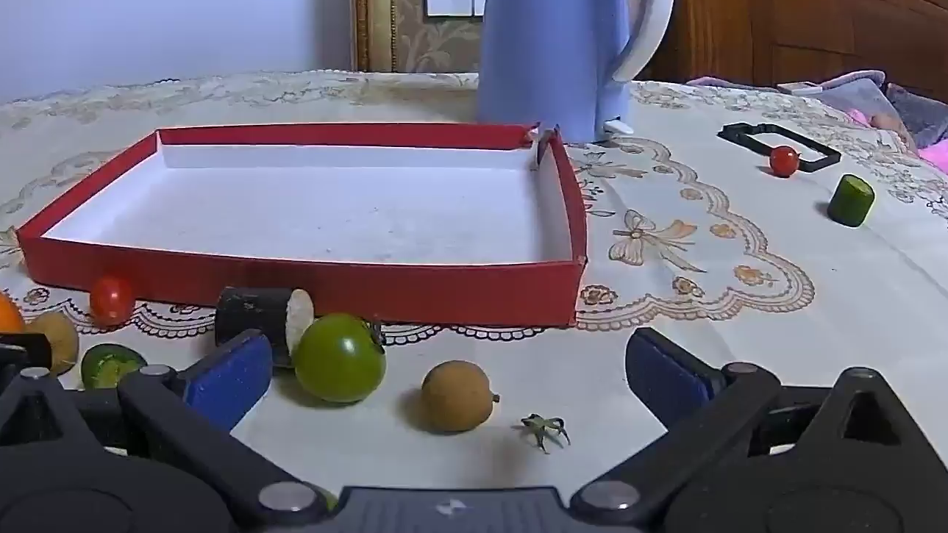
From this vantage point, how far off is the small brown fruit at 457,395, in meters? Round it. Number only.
0.19

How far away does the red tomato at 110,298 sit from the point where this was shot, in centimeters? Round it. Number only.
23

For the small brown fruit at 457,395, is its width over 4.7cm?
no

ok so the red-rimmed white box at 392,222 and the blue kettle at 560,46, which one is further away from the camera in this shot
blue kettle

